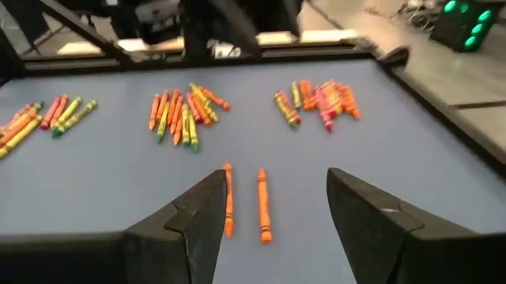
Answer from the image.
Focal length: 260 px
direction to move the orange crayon near column 266, row 235 to reach the yellow-green crayon near column 74, row 119, left or right: left
To reach the yellow crayon near column 14, row 141, the orange crayon near column 266, row 235 would have to move horizontally in the image, toward the left.
Distance to the camera of the orange crayon near column 266, row 235, compared with the yellow-green crayon near column 74, row 119: closer.
For the orange crayon near column 266, row 235 versus the yellow crayon near column 14, row 141 in the camera frame, the vertical direction is down.
Toward the yellow-green crayon near column 74, row 119, the orange crayon near column 266, row 235 must move in the image in this vertical direction: up.
